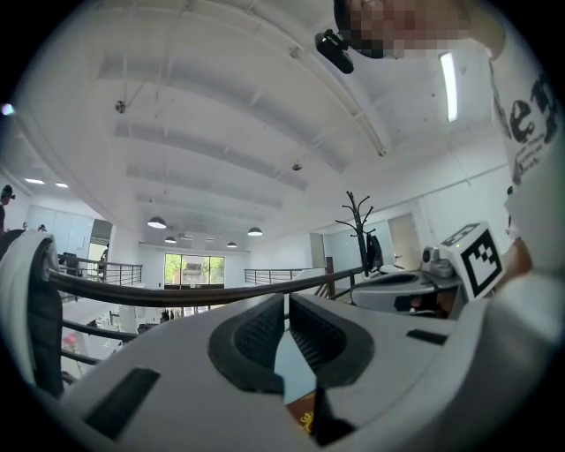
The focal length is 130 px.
Question: From where the camera stands, is the spot at pixel (179, 302) or the spot at pixel (301, 181) closer?
Answer: the spot at pixel (179, 302)

Question: Between the spot at pixel (301, 181) and the spot at pixel (190, 132), how far is it?
Answer: ~3.35 meters

Question: Judge whether the spot at pixel (215, 207) lies more than 2 meters away from the camera. (Y/N)
Answer: Y

Question: Distance of the spot at pixel (271, 133) from the lens?
Answer: ~2.43 meters

Question: Tell me whether the spot at pixel (380, 127) is closer to the camera than the spot at pixel (244, 212). (Y/N)
Answer: Y

